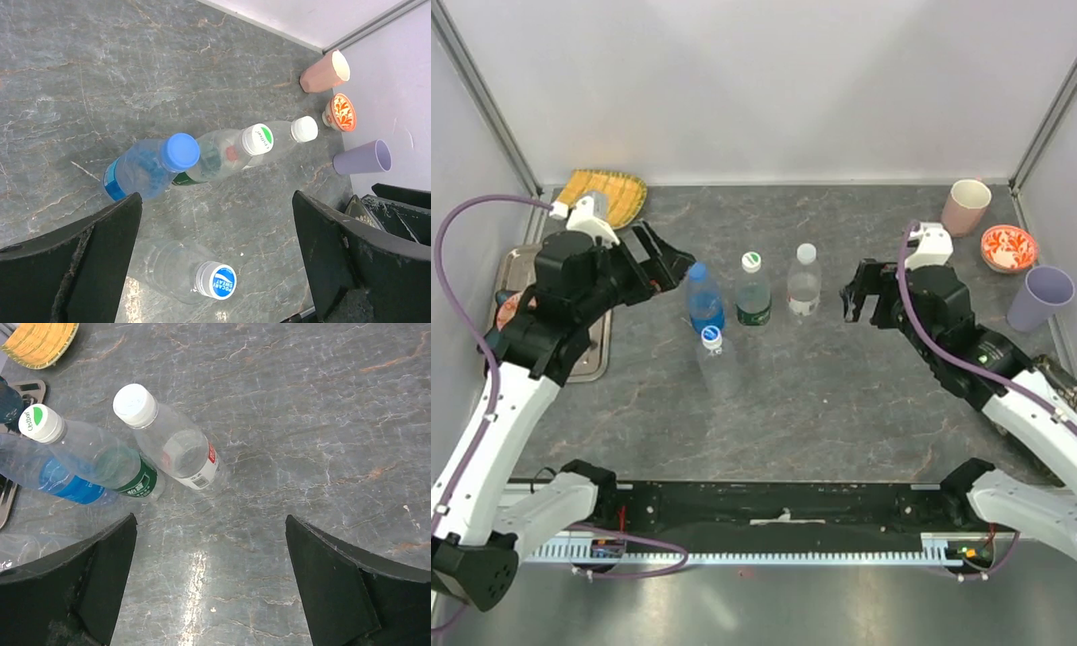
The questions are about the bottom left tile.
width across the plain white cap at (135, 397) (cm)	4
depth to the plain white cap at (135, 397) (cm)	21
